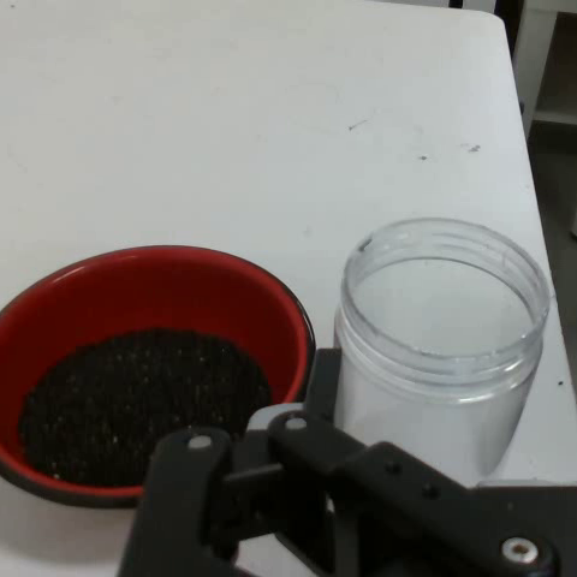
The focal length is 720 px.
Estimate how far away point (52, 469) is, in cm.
32.2
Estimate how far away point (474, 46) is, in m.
0.738
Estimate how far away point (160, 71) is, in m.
0.655
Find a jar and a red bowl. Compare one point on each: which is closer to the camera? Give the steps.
Jar: pixel (440, 319), depth ≈ 23.9 cm
Red bowl: pixel (101, 297), depth ≈ 38.5 cm
Depths: 23.9 < 38.5
Answer: jar
